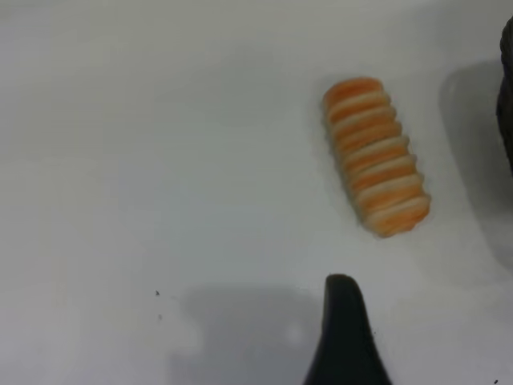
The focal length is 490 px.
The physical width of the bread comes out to 6.4 cm.
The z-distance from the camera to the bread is 43.1 cm.
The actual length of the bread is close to 14.8 cm.
